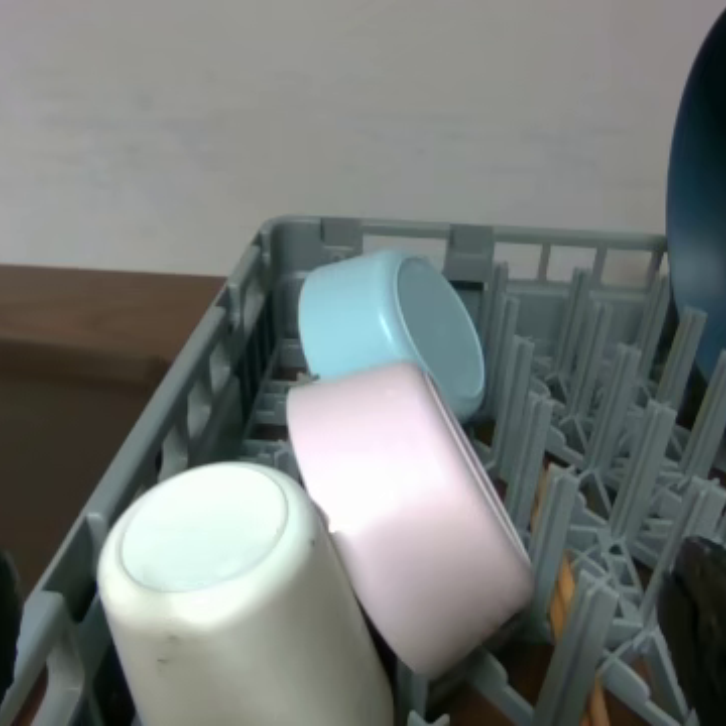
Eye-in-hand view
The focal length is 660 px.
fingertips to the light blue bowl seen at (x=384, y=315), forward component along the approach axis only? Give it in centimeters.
Around 22.6 centimeters forward.
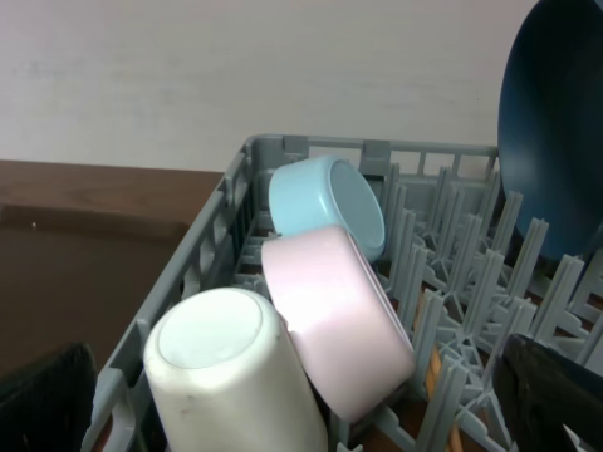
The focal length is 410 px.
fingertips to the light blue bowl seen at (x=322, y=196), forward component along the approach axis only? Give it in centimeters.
Around 22.6 centimeters forward.
